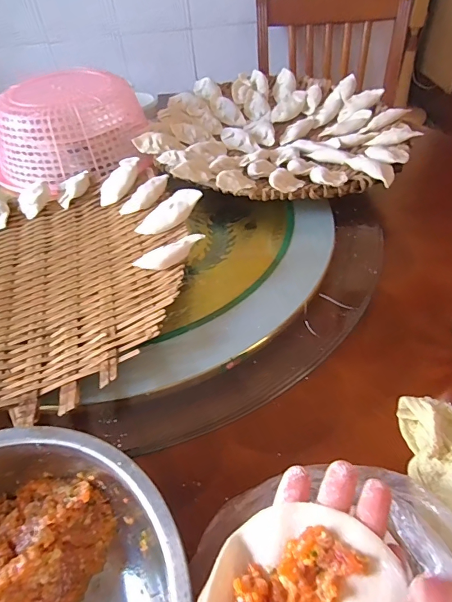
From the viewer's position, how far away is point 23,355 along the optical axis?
37.4cm

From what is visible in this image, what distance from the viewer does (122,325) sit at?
1.240 feet

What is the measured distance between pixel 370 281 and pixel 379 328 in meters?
0.055

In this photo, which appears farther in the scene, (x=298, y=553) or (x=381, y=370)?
(x=381, y=370)

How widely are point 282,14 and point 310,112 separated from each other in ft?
2.011

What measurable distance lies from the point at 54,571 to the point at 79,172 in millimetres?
503

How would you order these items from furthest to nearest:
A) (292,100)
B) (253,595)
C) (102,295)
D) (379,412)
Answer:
1. (292,100)
2. (102,295)
3. (379,412)
4. (253,595)

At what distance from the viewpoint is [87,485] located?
0.299m

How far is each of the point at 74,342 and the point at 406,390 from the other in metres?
0.311

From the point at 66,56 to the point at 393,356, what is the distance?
130.4 cm

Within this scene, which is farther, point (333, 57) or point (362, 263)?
point (333, 57)

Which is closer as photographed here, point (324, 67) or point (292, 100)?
point (292, 100)

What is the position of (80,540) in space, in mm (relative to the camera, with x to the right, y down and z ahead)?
(-104, 171, 292)

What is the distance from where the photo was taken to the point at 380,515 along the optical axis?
0.177 meters

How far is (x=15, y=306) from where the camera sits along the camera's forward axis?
425 millimetres

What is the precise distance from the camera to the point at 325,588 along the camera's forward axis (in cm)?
16.4

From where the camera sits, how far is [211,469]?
13.41 inches

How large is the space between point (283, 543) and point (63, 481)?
0.630 feet

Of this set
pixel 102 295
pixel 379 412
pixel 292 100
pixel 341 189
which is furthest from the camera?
pixel 292 100

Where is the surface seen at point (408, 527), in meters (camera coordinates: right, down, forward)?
(0.121, 0.151, 0.272)

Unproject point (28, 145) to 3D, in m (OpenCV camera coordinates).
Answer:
(-0.281, -0.221, 0.582)

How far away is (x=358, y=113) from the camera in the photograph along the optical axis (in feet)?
2.146

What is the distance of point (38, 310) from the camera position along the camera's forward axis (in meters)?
0.417
